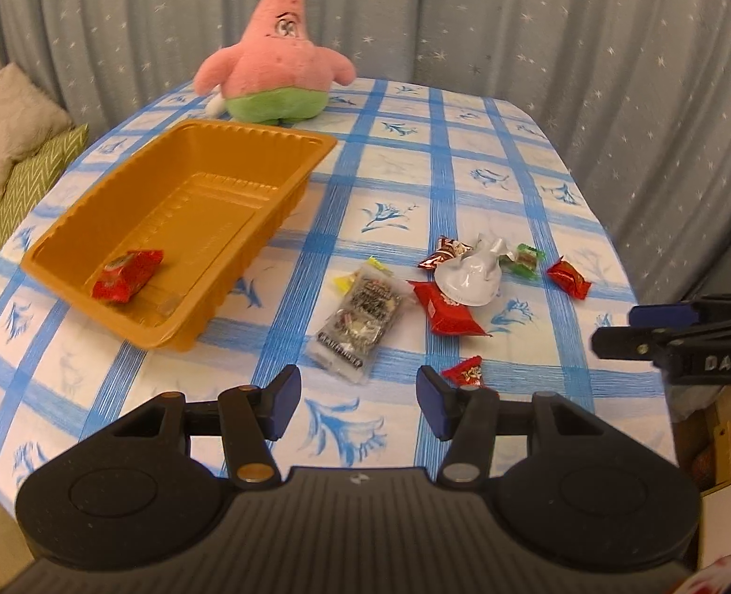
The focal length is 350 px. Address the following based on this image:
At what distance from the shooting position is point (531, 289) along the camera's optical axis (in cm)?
29.8

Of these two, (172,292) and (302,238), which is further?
(302,238)

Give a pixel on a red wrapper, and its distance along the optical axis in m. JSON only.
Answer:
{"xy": [445, 309], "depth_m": 0.245}

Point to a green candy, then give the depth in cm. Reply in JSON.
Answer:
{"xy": [526, 260], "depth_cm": 30.3}

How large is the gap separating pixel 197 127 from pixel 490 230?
359mm

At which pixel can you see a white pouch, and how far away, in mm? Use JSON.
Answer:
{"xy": [471, 276], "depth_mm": 261}

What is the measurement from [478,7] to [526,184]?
502 mm

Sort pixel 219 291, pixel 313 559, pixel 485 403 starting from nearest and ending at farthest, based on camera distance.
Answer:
1. pixel 313 559
2. pixel 485 403
3. pixel 219 291

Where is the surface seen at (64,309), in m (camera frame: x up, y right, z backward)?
(-0.014, -0.289, -0.245)

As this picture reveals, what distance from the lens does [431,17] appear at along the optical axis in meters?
0.58

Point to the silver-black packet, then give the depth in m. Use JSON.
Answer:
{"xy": [356, 318], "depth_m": 0.241}

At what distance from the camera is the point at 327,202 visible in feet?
1.18

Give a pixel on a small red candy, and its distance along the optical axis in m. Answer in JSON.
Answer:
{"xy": [464, 371], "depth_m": 0.229}

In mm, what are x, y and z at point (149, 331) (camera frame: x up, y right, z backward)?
(-20, -122, -172)

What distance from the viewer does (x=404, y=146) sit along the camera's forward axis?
17.70 inches

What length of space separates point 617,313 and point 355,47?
2.289 feet

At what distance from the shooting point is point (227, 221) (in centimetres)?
33.2

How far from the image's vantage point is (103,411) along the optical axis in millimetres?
197

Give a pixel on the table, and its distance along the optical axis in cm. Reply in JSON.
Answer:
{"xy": [462, 144], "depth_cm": 47.0}

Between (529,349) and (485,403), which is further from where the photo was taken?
(529,349)

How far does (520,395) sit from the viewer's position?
0.23 meters

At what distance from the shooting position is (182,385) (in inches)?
8.69

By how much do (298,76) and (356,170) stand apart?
0.532 feet
